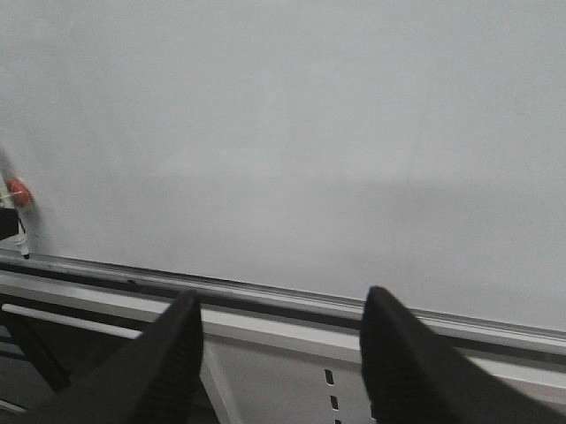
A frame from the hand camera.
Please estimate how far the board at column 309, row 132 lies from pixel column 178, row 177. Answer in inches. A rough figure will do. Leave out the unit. 4
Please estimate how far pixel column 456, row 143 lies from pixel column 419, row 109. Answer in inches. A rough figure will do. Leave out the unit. 1
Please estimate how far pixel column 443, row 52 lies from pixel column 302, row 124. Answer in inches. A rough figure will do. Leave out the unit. 3
